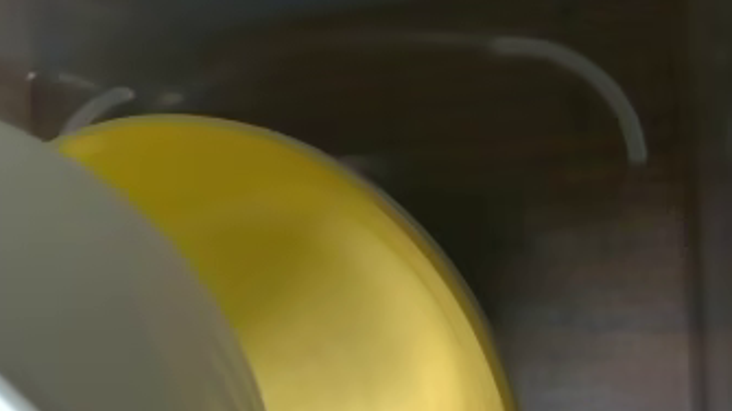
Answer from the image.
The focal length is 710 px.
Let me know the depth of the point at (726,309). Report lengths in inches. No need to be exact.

6 in.

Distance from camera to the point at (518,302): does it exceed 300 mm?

No.

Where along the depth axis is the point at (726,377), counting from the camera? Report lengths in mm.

150 mm.

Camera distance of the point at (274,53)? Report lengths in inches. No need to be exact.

7 in.

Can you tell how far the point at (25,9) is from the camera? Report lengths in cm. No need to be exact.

17 cm.

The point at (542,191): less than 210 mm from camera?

Yes.

